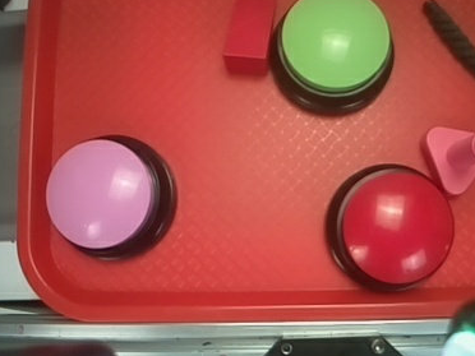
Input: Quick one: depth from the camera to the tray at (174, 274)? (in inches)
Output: 11.4 inches
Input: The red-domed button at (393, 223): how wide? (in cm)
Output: 7.5 centimeters
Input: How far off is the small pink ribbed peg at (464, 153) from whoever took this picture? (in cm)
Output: 27.3 centimeters
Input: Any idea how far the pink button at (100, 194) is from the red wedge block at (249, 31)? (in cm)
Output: 15.0 centimeters
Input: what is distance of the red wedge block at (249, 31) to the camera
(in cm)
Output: 29.1 centimeters
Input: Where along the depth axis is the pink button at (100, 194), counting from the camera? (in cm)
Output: 26.6 centimeters
